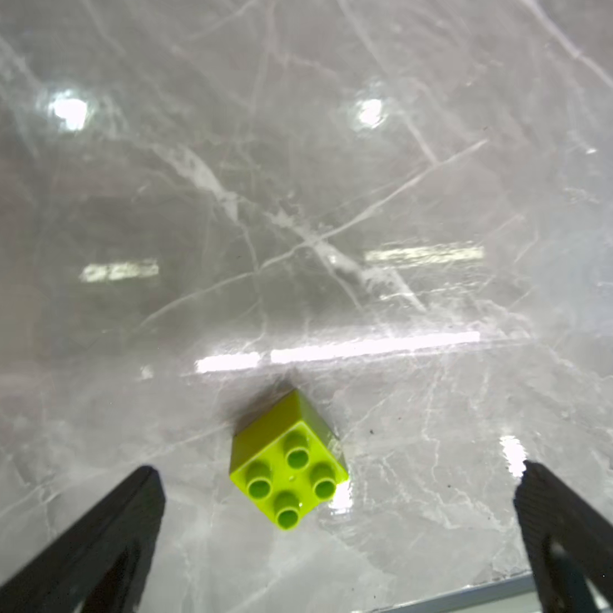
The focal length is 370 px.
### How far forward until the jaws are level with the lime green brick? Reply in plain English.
The lime green brick: 2.3cm.

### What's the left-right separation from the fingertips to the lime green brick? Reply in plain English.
Should be 1.8cm to the left.

